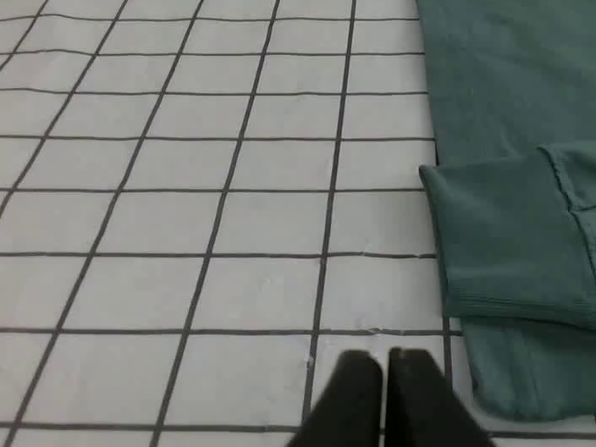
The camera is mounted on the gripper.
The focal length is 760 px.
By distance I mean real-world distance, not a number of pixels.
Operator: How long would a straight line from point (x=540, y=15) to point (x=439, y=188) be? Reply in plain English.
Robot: The 3D distance between point (x=540, y=15) and point (x=439, y=188) comes to 17.5 cm.
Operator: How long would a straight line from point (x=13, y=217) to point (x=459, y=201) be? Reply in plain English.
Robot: The 3D distance between point (x=13, y=217) and point (x=459, y=201) comes to 19.4 cm.
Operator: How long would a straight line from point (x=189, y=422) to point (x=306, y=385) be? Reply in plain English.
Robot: The 3D distance between point (x=189, y=422) and point (x=306, y=385) comes to 4.1 cm.
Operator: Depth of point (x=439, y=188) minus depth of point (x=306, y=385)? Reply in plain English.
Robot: Point (x=439, y=188) is farther from the camera than point (x=306, y=385) by 6.1 cm.
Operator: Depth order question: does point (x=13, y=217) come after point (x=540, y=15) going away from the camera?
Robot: no
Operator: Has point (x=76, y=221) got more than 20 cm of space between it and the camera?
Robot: yes
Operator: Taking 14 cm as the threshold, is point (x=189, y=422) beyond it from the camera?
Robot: yes
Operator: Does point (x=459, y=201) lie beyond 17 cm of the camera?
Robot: yes
